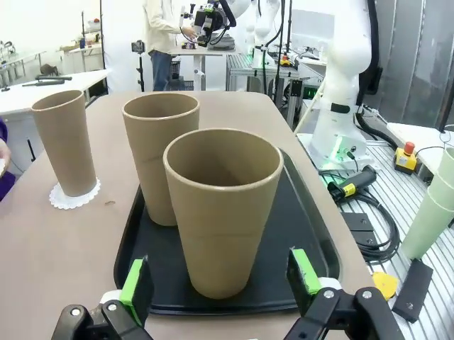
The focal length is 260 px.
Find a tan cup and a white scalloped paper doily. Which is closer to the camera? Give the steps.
Tan cup: at (223, 171), depth: about 23.7 cm
White scalloped paper doily: at (60, 201), depth: about 36.3 cm
Depths: 23.7 < 36.3
Closer to the camera: tan cup
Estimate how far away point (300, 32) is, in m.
1.98
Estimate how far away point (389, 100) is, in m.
3.19
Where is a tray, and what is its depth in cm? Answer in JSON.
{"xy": [267, 293], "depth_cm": 25.3}
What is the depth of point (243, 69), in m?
1.96
